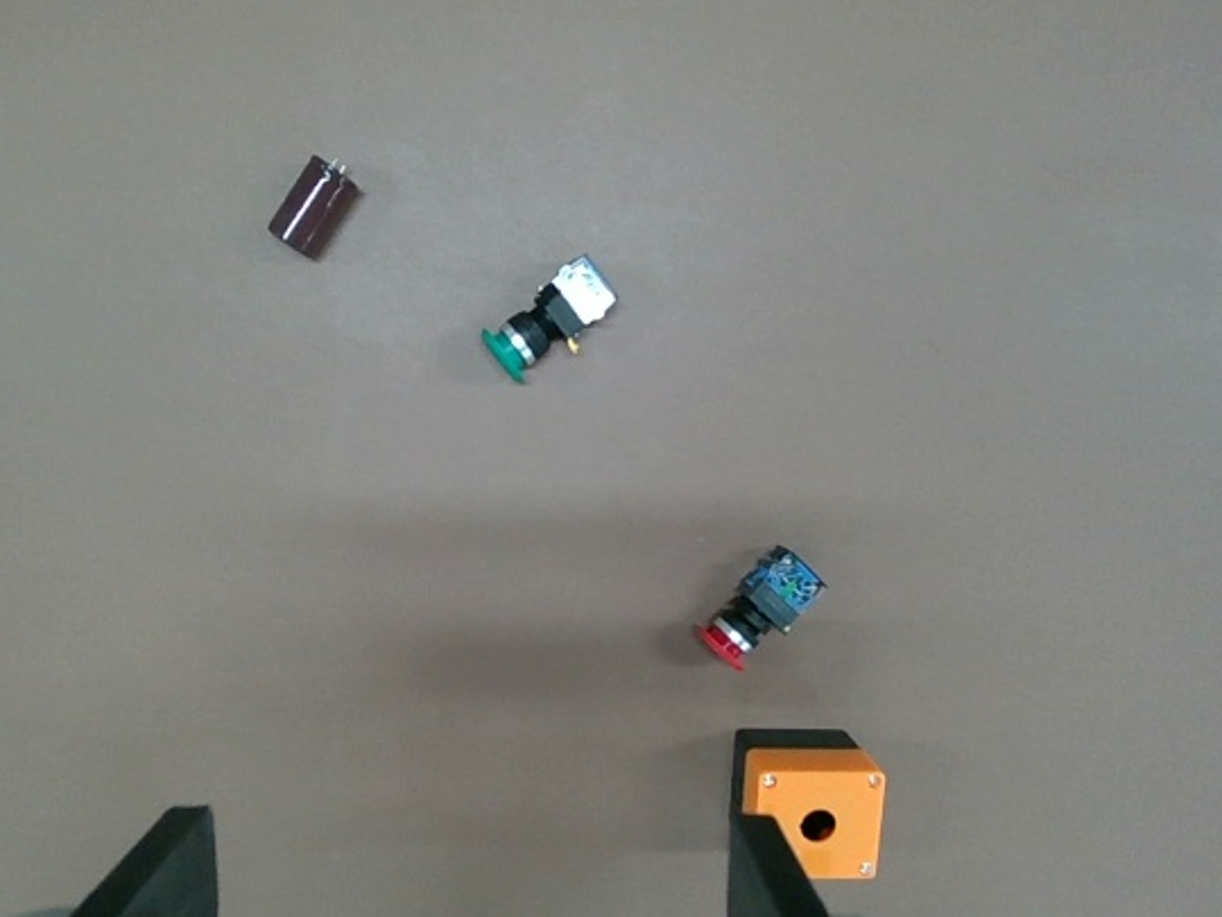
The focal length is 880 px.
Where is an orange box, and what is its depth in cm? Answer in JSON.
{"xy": [813, 800], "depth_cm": 52.5}
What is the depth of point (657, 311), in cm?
53.3
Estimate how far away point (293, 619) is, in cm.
56.5
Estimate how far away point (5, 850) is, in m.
0.59
